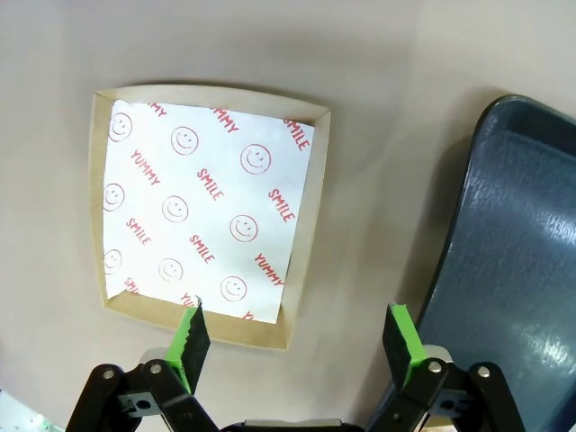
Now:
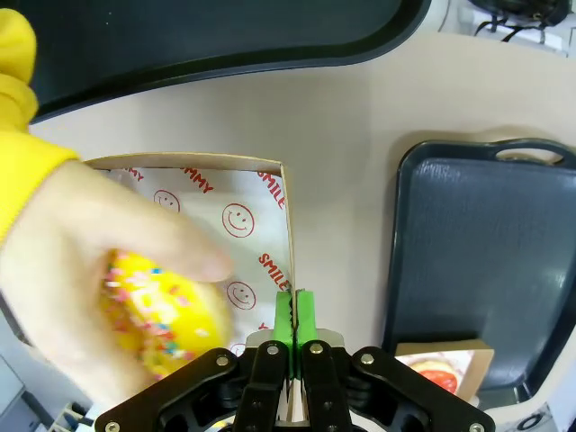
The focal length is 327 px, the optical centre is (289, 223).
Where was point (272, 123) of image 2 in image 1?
[271, 22]
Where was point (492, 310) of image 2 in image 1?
[526, 368]
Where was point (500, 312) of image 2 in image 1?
[533, 372]
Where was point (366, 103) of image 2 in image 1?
[429, 24]
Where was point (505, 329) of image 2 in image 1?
[529, 393]
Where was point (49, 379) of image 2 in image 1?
out of view
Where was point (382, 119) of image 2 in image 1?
[449, 53]
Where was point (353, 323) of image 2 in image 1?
[336, 375]
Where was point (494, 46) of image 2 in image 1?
out of view
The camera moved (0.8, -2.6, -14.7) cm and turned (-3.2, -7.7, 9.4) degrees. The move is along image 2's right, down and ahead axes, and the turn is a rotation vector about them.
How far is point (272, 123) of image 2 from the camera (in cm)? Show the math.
In image 1: (271, 22)
Lens distortion: too large to triangulate
Depth by eye ≈ 30.1 cm
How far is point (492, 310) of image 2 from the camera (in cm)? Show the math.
In image 1: (526, 368)
Lens distortion: too large to triangulate
Depth by eye ≈ 33.9 cm
